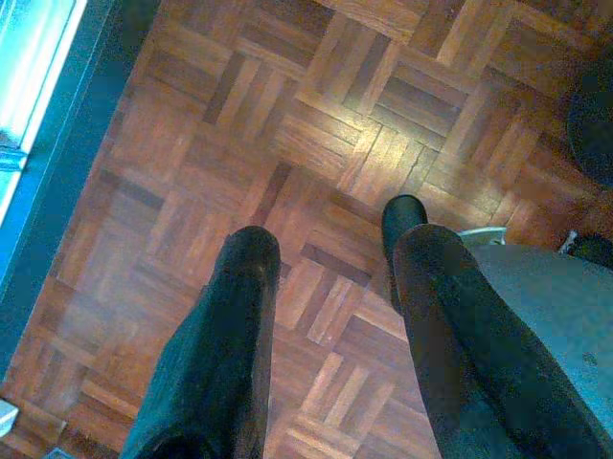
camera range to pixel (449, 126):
595 millimetres
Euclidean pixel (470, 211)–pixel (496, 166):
78 millimetres
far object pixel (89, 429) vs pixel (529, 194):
pixel (89, 429)
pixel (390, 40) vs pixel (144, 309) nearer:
pixel (390, 40)
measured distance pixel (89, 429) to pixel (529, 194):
866 millimetres
